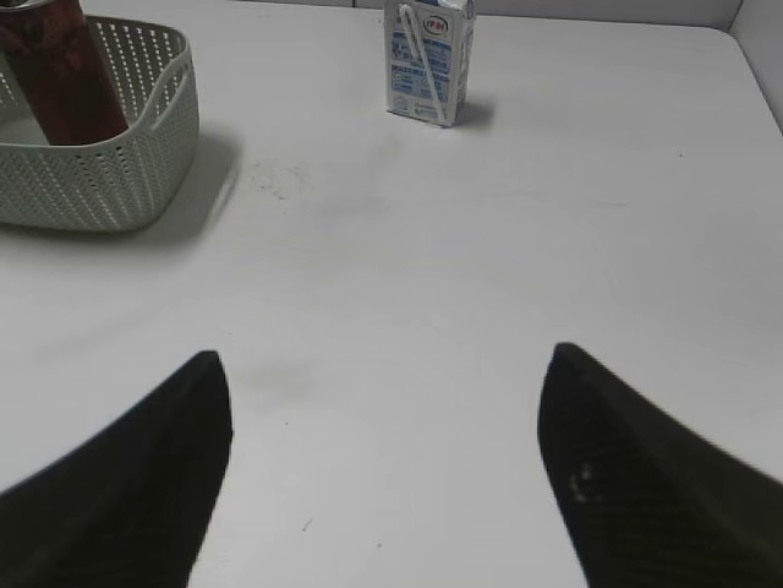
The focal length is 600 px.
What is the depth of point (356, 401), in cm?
34.9
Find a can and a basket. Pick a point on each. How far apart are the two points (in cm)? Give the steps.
Can: at (67, 74), depth ≈ 37.3 cm
Basket: at (111, 172), depth ≈ 36.8 cm
Offset across the image ≈ 6.8 cm
Depth offset = 37.3 − 36.8 = 0.5 cm
Straight-line distance = √(offset across the image² + depth offset²) = √(6.8² + 0.5²) = 6.8 cm
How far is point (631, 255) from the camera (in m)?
0.419
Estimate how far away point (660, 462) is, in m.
0.079
